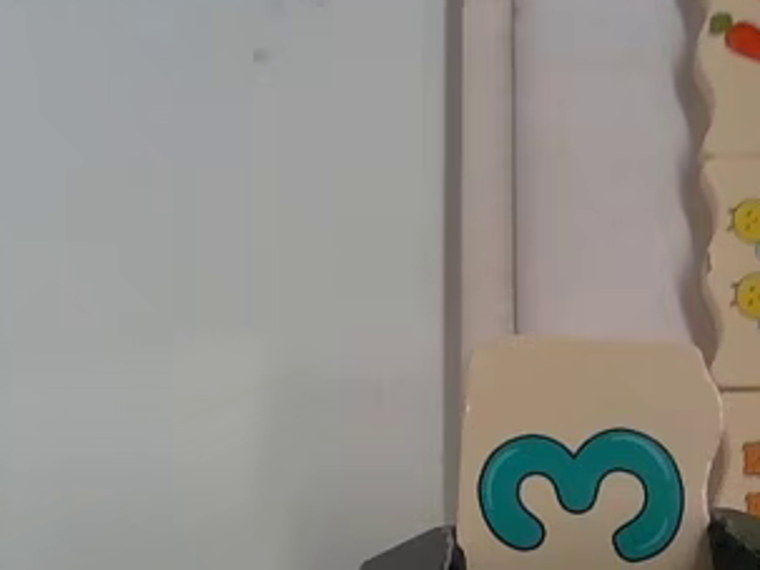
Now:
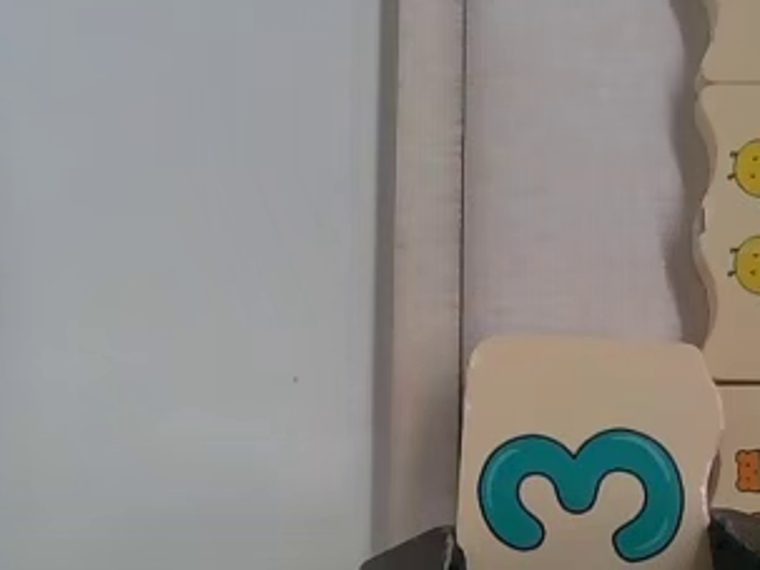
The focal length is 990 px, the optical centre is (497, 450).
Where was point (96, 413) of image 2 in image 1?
[219, 424]
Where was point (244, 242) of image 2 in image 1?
[340, 287]
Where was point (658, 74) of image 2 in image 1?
[669, 151]
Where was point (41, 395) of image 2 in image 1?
[174, 411]
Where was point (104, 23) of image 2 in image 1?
[228, 120]
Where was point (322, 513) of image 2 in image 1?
[404, 501]
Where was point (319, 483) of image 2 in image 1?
[402, 477]
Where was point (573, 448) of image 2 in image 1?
moved
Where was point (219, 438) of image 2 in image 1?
[320, 442]
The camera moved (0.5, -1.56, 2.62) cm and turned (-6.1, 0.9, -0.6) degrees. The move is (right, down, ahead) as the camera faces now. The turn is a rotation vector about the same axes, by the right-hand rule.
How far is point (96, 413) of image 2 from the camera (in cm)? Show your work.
In image 1: (219, 424)
Lens distortion: small
Without the rotation = (219, 424) rotated by (6.1, -0.9, 0.6) degrees = (200, 314)
Shift in x = 200 - 96 = 104 px
Pixels from centre = 200 - 497 = -297 px
Depth = (focal length × move right - pixels from centre × move ahead) / shift = (990 × 0.5 - (-297) × 2.62) / 104 = (495 - (-778.14)) / 104 = 1273.14 / 104 = 12.2 cm
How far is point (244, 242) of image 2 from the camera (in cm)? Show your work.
In image 1: (340, 287)
Lens distortion: small
Without the rotation = (340, 287) rotated by (6.1, -0.9, 0.6) degrees = (322, 174)
Shift in x = 322 - 244 = 78 px
Pixels from centre = 322 - 497 = -175 px
Depth = (focal length × move right - pixels from centre × move ahead) / shift = (990 × 0.5 - (-175) × 2.62) / 78 = (495 - (-458.5)) / 78 = 953.5 / 78 = 12.2 cm
